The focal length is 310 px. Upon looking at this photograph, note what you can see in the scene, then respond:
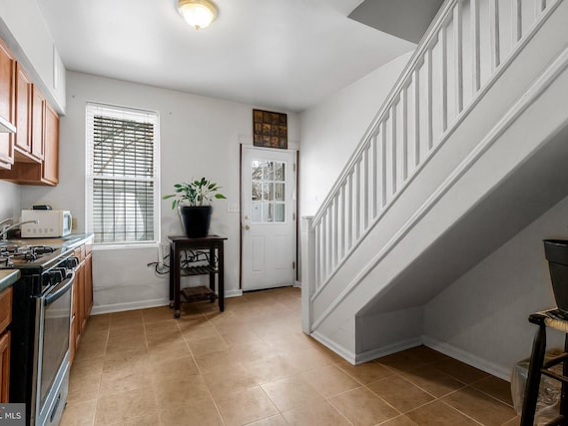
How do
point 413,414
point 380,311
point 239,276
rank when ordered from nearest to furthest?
point 413,414 → point 380,311 → point 239,276

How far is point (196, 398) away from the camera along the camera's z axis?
6.18 feet

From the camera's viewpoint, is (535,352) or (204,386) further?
(204,386)

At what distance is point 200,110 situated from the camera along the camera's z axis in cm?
394

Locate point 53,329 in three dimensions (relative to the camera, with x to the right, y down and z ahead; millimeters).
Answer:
(-1161, 587, 1501)

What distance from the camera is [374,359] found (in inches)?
94.7

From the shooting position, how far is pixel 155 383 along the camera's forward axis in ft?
6.71

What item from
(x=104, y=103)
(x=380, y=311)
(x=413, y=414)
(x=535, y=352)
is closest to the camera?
(x=535, y=352)

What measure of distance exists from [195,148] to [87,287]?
201cm

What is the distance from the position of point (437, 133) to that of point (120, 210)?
134 inches

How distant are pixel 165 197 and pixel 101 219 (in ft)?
2.55

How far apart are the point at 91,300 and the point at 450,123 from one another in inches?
144

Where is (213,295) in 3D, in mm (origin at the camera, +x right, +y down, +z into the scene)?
(-836, 972, 3557)

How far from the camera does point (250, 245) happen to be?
172 inches

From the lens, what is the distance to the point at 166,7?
226 cm

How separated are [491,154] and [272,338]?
2.22 m

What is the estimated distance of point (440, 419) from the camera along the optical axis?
1.72 m

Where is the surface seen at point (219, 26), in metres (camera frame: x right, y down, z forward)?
(-0.54, -1.53, 2.49)

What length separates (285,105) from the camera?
4.36 metres

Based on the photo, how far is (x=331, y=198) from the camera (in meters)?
2.49

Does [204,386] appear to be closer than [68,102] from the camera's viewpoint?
Yes

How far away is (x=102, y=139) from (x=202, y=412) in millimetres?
3120

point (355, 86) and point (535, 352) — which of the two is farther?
point (355, 86)
